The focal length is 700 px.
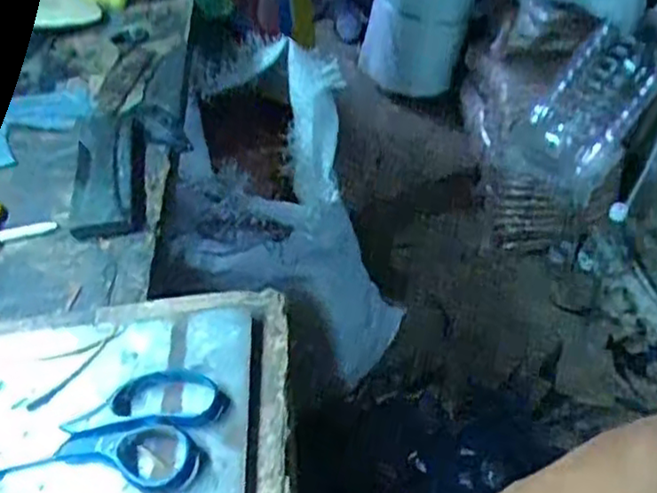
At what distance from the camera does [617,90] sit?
1.48 metres

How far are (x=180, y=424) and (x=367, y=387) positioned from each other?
3.248 feet

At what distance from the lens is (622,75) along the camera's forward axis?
145.7 cm

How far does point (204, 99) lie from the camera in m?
0.97

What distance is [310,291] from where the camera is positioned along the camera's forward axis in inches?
44.84

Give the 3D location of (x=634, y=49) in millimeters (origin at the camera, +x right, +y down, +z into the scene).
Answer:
(626, -404, 1425)

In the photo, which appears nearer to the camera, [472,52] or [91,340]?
[91,340]

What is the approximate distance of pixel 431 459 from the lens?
1299 millimetres

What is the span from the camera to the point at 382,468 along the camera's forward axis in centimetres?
132.2

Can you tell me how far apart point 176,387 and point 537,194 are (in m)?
1.29

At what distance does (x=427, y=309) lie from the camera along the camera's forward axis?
1559 millimetres

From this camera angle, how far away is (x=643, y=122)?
1.59 meters

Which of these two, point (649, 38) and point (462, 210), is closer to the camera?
point (649, 38)

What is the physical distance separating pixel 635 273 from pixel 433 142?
720mm

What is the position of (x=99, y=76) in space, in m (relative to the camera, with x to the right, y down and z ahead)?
(-0.255, -0.190, 0.777)

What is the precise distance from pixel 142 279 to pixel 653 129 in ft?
4.82

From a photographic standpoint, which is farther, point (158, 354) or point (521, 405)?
point (521, 405)

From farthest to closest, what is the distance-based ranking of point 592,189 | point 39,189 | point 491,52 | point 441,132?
1. point 441,132
2. point 491,52
3. point 592,189
4. point 39,189

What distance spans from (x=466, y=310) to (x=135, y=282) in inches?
44.20

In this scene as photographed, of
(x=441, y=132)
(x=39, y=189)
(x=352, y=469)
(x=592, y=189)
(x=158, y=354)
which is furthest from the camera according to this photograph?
(x=441, y=132)

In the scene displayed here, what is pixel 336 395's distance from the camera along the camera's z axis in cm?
132.7

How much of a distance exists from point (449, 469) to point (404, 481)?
0.09 m

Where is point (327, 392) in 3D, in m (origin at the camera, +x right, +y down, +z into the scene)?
(-0.003, 0.275, 1.312)
